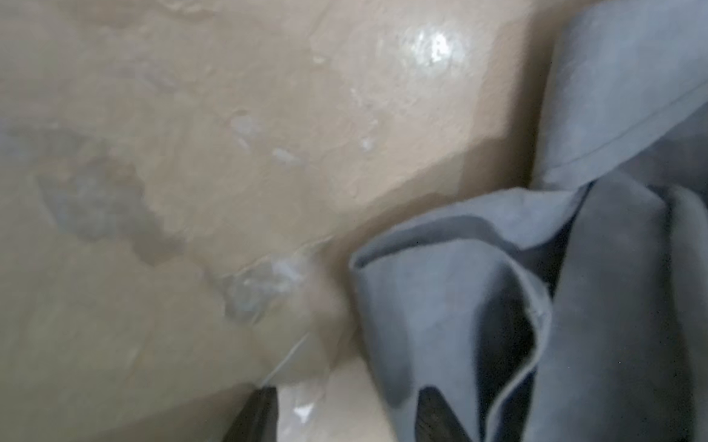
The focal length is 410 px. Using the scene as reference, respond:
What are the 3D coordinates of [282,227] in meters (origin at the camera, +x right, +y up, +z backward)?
(-0.017, -0.001, -0.093)

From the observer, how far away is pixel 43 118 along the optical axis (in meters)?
0.068

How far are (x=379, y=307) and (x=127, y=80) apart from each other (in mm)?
70

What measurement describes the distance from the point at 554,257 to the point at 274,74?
98 mm

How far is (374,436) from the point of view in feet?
0.397

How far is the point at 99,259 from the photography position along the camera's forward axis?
77mm

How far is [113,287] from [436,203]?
79 mm

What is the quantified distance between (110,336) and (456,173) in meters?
0.090

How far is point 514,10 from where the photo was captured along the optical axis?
0.366 feet

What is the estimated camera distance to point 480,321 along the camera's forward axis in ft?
0.379

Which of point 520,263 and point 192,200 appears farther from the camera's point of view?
point 520,263

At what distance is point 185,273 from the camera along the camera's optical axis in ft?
0.281

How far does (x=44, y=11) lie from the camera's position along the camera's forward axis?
0.064 meters

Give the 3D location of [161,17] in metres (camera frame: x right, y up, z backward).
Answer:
(-0.036, 0.036, -0.072)

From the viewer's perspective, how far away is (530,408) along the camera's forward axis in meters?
0.121

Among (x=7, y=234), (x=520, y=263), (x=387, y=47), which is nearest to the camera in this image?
(x=7, y=234)

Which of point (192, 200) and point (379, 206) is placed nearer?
point (192, 200)

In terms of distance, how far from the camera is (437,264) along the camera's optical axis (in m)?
0.102

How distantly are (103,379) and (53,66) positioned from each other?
5.7cm

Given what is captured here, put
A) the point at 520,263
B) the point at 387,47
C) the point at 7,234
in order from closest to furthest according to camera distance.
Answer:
the point at 7,234, the point at 387,47, the point at 520,263

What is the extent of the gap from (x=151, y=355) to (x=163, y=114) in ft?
0.152

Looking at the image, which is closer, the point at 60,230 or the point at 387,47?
the point at 60,230

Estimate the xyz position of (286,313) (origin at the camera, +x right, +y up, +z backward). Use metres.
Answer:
(-0.016, -0.020, -0.099)
